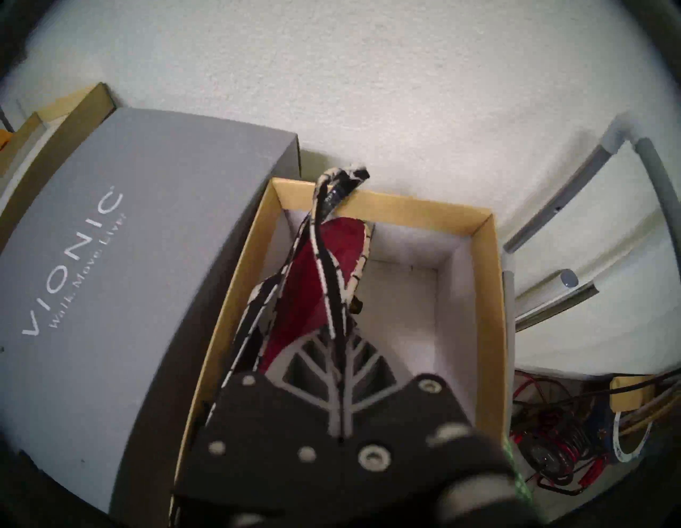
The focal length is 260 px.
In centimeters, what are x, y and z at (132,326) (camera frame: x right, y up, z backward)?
(-9.8, -3.2, -11.2)

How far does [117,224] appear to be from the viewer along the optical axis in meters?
0.14

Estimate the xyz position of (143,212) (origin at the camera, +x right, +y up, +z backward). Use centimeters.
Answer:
(-11.6, 2.8, -14.2)

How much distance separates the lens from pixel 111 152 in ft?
0.54

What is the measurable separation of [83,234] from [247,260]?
10.5 cm

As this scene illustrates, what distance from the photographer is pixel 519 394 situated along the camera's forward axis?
97.1cm

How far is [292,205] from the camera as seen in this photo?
19.0 centimetres

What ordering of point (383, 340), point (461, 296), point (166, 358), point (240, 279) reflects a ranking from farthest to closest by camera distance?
point (383, 340) > point (461, 296) > point (240, 279) > point (166, 358)

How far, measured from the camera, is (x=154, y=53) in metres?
0.20

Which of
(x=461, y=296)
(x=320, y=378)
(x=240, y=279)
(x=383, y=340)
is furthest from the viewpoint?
(x=383, y=340)

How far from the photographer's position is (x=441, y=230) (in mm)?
195

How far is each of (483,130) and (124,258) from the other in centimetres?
27.2

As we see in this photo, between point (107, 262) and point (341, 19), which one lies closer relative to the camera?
point (107, 262)

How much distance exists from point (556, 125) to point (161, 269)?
0.962 ft

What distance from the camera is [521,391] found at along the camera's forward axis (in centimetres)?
97.5

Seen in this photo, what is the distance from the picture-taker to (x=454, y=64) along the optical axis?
164 mm

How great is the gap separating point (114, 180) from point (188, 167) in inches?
2.15

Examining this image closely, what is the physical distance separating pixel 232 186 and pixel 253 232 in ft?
0.11

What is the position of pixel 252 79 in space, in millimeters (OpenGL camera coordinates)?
(-75, 160, -214)

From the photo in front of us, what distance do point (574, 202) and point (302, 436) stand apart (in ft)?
1.06

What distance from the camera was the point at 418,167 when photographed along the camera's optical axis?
9.96 inches

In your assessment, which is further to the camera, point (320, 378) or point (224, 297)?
point (224, 297)

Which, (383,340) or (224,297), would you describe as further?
(383,340)
